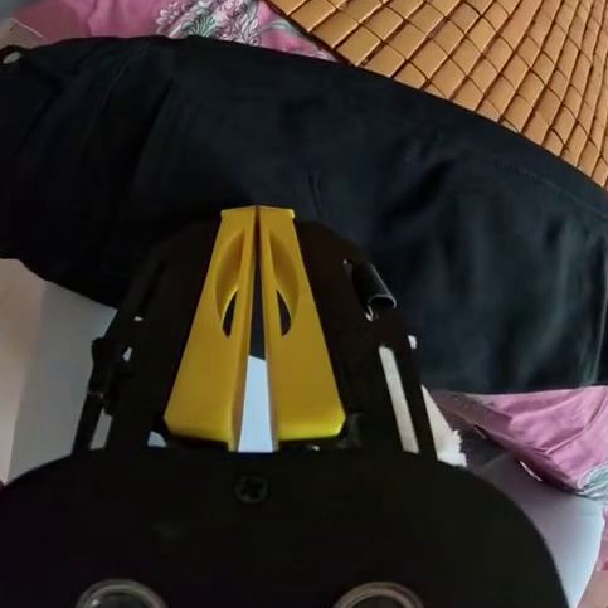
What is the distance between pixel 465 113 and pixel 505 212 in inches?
3.37

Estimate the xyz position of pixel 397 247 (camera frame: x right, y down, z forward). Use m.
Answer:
(0.069, -0.039, 0.253)

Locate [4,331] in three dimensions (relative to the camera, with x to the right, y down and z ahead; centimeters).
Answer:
(-67.4, 10.7, 63.5)

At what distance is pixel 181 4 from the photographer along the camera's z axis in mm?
214

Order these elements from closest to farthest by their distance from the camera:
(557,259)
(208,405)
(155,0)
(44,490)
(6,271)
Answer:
(44,490), (208,405), (155,0), (557,259), (6,271)

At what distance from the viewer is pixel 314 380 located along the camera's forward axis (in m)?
0.07

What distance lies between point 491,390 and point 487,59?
1.015 ft

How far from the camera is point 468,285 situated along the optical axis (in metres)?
0.27

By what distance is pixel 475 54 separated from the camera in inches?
10.28

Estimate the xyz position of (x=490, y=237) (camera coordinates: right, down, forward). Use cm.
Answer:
(15.1, -4.6, 26.2)

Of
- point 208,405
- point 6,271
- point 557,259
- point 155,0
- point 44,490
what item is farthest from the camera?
point 6,271

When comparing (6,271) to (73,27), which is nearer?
(73,27)

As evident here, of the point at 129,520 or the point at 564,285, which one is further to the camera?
the point at 564,285

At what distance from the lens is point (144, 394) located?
6.5 centimetres

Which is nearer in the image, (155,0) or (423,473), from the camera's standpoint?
(423,473)

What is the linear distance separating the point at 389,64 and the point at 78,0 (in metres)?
0.32

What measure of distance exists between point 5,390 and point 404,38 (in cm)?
99.8

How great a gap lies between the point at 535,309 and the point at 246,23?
346 millimetres

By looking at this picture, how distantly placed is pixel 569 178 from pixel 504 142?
8.5 centimetres

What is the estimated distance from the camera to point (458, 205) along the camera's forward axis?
25.3 cm

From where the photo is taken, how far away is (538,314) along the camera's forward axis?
279mm

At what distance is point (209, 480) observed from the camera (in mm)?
52

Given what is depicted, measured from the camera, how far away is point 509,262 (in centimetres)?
26.9
